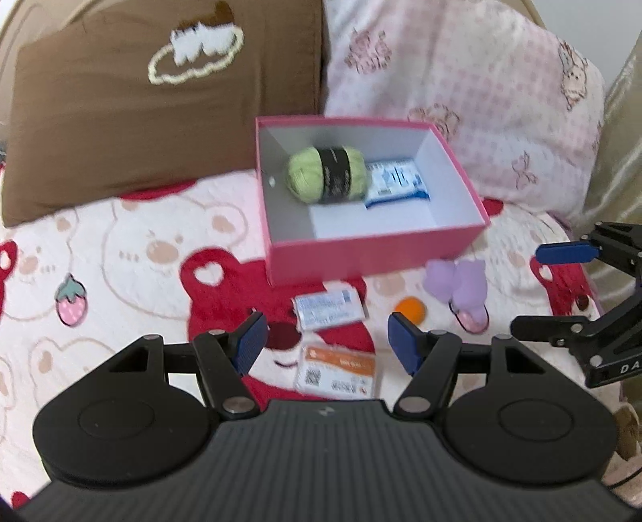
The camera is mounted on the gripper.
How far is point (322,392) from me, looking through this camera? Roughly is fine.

about 11 inches

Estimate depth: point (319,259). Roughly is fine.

about 13 inches

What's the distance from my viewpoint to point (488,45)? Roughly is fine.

about 14 inches

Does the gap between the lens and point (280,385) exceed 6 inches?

yes

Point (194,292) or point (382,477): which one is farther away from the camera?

point (194,292)

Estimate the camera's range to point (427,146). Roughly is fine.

about 18 inches

